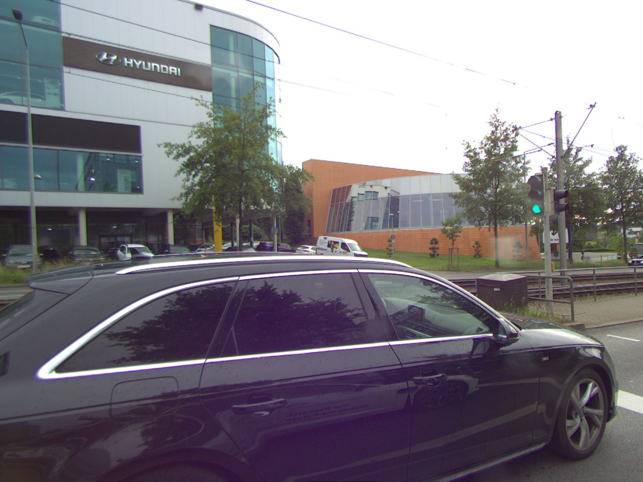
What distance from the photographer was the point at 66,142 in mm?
29680

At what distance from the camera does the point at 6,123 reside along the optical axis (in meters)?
28.1

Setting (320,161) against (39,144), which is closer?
(39,144)

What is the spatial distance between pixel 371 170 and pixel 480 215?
119 ft

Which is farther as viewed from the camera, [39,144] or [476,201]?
[476,201]

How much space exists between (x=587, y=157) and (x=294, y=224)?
3911 centimetres

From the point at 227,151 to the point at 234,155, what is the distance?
381 cm

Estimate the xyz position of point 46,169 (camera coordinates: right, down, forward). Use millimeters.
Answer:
(-19286, -4826, 29278)

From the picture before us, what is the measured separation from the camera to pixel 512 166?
35461mm

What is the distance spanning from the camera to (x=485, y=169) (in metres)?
33.7

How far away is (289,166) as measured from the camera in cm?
2597

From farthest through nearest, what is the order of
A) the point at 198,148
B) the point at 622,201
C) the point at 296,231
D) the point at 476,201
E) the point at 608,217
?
the point at 296,231
the point at 608,217
the point at 622,201
the point at 476,201
the point at 198,148

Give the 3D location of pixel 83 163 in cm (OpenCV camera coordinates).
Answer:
(-1730, -547, 3025)

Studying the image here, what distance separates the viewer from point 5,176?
2829 centimetres

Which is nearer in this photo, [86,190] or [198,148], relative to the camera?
[198,148]

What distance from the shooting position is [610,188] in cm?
4418

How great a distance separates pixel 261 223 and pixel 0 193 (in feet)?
142

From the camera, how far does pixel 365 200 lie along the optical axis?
64.3 m

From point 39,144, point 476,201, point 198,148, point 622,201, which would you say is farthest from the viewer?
point 622,201

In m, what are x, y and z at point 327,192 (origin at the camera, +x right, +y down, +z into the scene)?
(1.03, -7.58, 64.89)

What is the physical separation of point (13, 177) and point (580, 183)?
5018cm

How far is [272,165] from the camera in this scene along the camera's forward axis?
2388 centimetres

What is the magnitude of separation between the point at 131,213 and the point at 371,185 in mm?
31683
